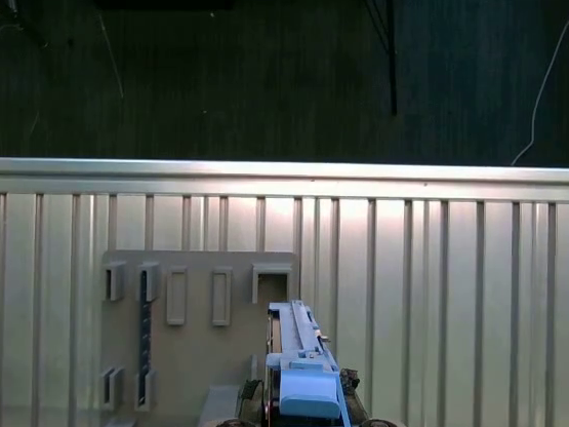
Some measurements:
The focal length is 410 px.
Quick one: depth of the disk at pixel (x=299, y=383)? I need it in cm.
12.3 cm
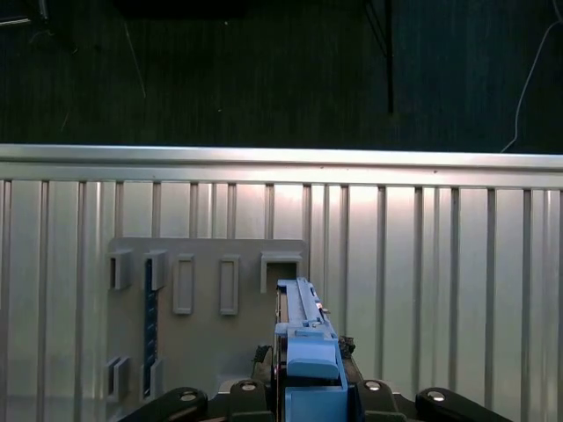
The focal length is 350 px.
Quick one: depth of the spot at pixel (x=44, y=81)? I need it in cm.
118.4 cm
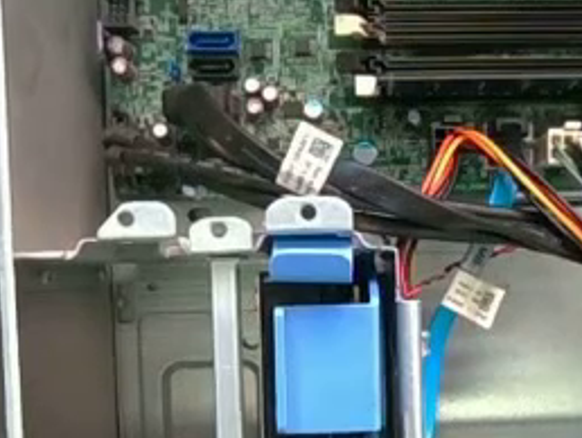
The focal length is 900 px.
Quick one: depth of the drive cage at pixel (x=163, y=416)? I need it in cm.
33.7 cm
